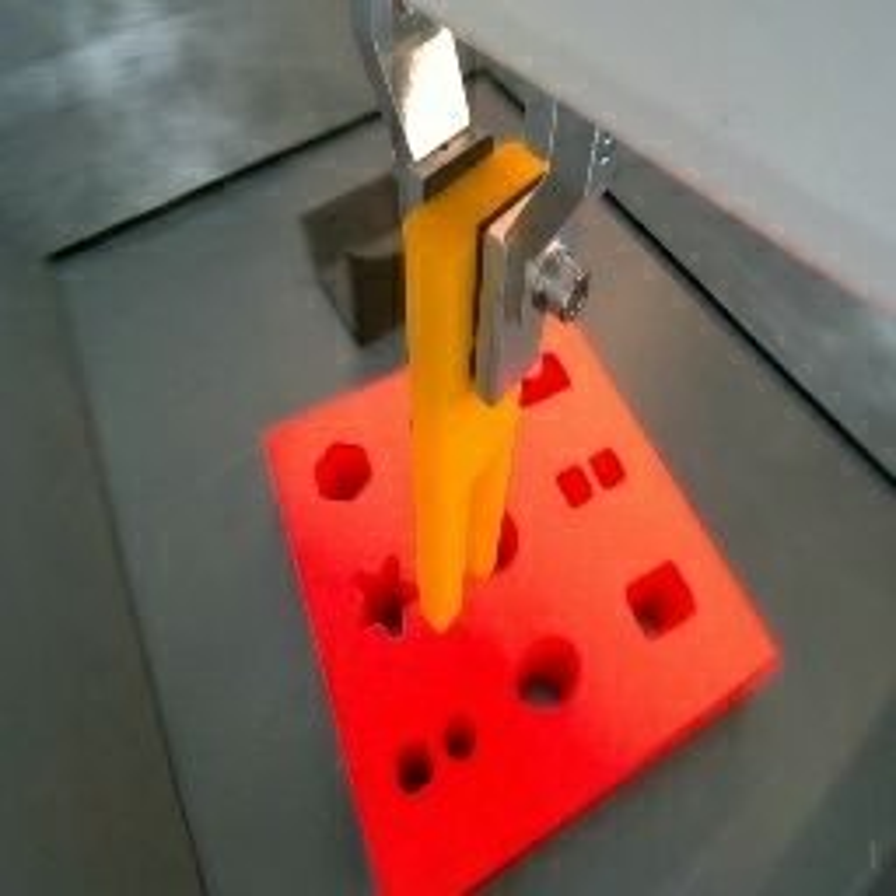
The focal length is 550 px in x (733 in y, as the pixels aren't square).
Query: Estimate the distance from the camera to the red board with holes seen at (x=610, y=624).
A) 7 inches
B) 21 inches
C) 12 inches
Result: C)
